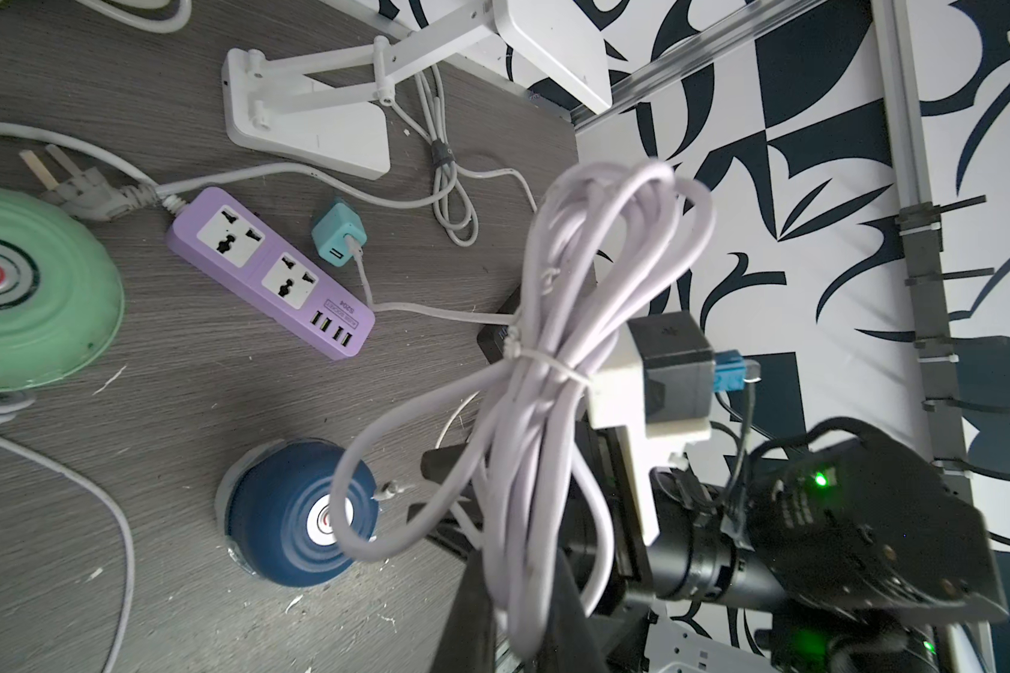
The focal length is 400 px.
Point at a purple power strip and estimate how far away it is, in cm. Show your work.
Pixel: (219, 236)
Endpoints: (253, 305), (293, 248)
Apparent span = sqrt((293 - 253)^2 + (305 - 248)^2) = 70 px
Actual span: about 5.4 cm
Distance = focal length * actual span / apparent span = 400 * 5.4 / 70 = 30.9 cm
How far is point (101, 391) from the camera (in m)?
0.270
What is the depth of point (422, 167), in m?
0.490
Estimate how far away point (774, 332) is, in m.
0.657
